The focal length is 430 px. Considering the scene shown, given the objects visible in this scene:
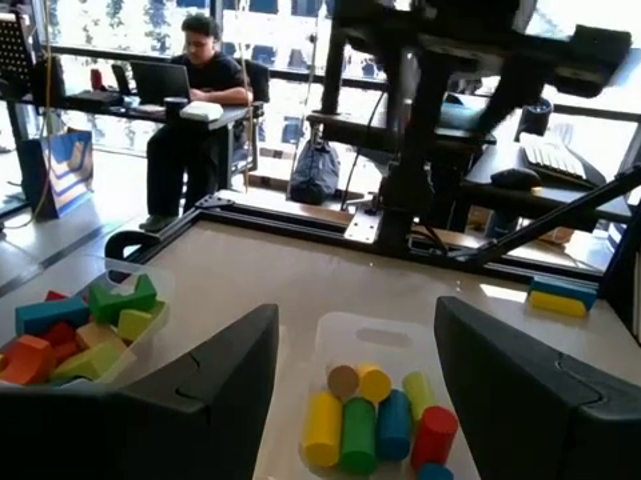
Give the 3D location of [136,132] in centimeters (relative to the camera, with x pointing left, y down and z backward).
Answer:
(150.3, -87.8, -347.1)

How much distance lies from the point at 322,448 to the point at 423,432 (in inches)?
3.35

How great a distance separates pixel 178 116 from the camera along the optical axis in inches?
78.26

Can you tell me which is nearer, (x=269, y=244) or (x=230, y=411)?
(x=230, y=411)

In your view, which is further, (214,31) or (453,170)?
(214,31)

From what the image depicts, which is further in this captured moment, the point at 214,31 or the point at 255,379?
the point at 214,31

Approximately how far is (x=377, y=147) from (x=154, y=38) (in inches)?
109.82

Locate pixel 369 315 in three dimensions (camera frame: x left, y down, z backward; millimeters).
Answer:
(-66, 104, -598)

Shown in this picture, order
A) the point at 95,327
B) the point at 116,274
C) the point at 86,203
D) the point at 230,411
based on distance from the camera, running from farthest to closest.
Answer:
1. the point at 86,203
2. the point at 116,274
3. the point at 95,327
4. the point at 230,411

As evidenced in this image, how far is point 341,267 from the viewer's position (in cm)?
71.1

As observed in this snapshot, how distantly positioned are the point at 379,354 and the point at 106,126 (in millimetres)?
3683

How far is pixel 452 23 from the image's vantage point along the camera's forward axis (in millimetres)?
288

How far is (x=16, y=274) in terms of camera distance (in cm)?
212.9

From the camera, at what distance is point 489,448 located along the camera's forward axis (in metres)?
0.081

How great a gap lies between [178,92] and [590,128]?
301.9 centimetres

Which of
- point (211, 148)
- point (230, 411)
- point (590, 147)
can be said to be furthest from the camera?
point (590, 147)

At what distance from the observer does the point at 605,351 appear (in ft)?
1.926

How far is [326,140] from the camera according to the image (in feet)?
3.798

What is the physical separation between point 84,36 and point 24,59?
4.619ft

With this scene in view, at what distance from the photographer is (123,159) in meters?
3.811

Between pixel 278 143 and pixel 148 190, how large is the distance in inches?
49.15

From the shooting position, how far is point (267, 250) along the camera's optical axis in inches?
28.90

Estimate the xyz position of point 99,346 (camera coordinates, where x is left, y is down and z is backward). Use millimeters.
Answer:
(212, 102, -403)
